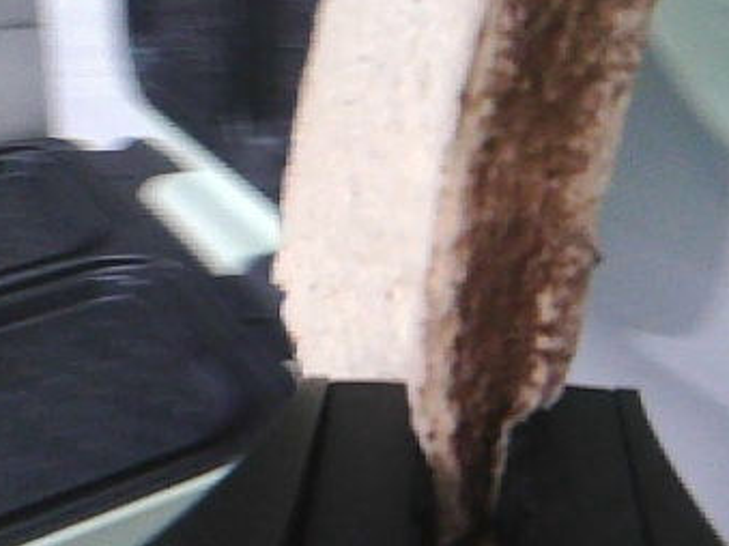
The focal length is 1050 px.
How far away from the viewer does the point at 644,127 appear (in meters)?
0.273

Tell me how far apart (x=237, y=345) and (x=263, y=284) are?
3.1 cm

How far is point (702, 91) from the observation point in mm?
224

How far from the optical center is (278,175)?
1.142 ft

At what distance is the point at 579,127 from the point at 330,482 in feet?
0.130

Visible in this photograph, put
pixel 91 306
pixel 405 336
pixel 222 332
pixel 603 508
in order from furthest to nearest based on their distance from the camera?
1. pixel 91 306
2. pixel 222 332
3. pixel 405 336
4. pixel 603 508

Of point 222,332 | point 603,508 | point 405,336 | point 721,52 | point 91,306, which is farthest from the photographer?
point 91,306

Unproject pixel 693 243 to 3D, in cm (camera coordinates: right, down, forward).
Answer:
(8.5, -0.7, 26.5)

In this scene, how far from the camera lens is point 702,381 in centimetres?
27.1

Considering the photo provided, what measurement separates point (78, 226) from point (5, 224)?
0.030 meters

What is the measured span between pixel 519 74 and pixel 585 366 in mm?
230

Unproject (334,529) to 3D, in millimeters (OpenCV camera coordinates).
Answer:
(-2, 21, 90)

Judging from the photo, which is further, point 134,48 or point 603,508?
point 134,48

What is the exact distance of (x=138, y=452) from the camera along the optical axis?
0.894 feet

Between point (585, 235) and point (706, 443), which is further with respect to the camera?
point (706, 443)

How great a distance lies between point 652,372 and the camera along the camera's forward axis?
28.8cm

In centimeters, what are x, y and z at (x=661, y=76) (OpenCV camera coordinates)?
(7.6, -5.0, 26.2)

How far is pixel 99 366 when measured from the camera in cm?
31.5

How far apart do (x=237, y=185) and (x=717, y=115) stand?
0.646 feet

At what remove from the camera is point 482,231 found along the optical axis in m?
0.098

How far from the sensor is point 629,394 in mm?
106

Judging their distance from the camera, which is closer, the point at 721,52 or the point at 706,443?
the point at 721,52
